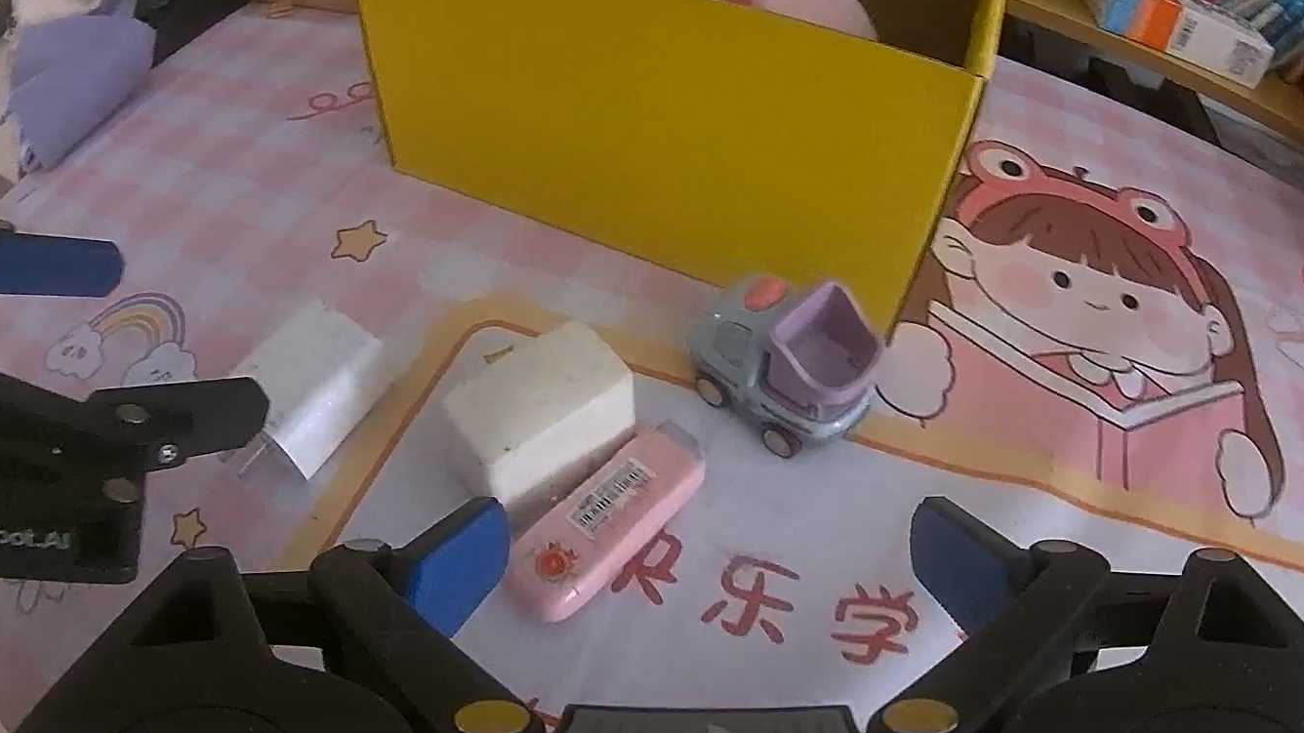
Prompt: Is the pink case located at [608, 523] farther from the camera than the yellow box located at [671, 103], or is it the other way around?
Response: The yellow box

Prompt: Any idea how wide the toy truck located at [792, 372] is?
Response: 2.3 in

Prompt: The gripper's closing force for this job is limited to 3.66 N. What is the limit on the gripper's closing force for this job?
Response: The closing force is limited to 3.66 N.

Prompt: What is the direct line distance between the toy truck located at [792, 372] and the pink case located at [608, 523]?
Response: 2.7 in

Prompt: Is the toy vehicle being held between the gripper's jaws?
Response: No, the toy vehicle is resting on the table covering.

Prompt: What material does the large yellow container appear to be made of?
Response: Cardboard or stiff paperboard.

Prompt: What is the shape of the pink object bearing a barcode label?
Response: It is elongated with rounded edges.

